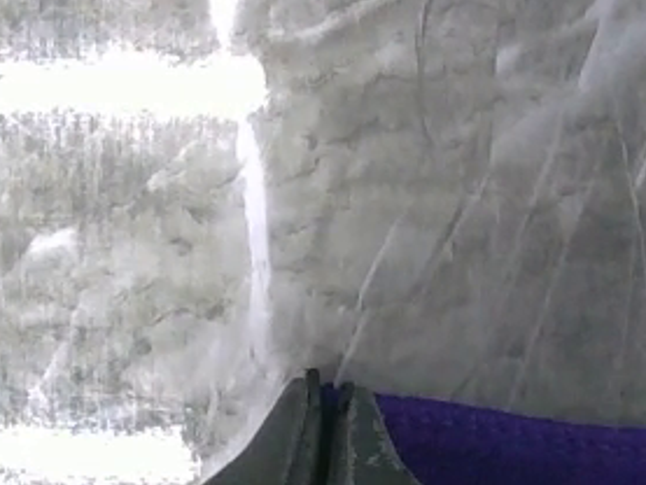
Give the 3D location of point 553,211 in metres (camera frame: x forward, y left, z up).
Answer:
(0.146, -0.037, 0.005)

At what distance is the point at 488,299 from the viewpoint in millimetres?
149

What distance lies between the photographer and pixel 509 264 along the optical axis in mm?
148

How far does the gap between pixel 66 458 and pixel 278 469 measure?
0.216 feet

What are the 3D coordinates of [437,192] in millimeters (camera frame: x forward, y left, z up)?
(146, -18, 8)

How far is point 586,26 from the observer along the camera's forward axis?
5.57 inches

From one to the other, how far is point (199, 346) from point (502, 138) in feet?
0.196

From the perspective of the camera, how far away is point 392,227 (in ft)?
0.483

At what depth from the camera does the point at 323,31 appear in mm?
143

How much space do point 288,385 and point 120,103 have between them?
5.3 cm

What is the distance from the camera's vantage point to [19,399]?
6.06 inches

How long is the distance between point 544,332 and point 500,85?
0.134ft

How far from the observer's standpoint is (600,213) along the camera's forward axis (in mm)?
146

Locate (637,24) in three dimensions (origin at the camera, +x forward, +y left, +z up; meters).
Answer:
(0.141, -0.049, 0.034)

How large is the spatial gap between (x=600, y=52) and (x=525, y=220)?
0.029 metres

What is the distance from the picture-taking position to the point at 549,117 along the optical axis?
0.472 ft

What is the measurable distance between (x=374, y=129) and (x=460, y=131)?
0.045 feet

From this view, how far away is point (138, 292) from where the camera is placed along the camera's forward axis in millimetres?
150
